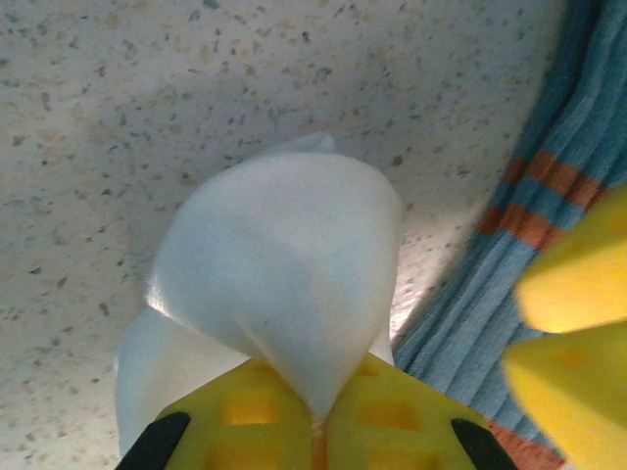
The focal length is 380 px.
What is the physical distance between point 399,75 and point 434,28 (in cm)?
2.0

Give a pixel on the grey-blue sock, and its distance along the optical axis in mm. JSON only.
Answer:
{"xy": [554, 220], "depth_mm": 126}

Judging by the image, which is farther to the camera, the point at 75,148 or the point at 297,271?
the point at 75,148

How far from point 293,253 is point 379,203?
2.3 centimetres

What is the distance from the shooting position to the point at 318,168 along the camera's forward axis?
0.235 ft

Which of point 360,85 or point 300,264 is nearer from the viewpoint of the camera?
point 300,264

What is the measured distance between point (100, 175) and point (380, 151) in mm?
87

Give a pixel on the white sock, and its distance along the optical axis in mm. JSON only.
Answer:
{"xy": [285, 258], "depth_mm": 65}

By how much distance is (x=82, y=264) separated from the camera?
0.11 meters

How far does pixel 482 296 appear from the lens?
126 mm

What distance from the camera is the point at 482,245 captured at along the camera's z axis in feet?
0.42

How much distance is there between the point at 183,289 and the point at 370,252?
3.5 centimetres

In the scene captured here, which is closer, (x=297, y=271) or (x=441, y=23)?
(x=297, y=271)

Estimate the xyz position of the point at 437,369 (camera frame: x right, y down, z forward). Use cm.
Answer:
(4.1, 4.5, 12.7)

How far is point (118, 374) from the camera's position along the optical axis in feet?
0.38

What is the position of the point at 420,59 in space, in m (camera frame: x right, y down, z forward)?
(0.035, -0.058, 0.125)

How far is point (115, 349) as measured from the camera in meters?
0.12

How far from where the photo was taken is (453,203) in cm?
13.3

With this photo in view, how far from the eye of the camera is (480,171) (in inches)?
5.26
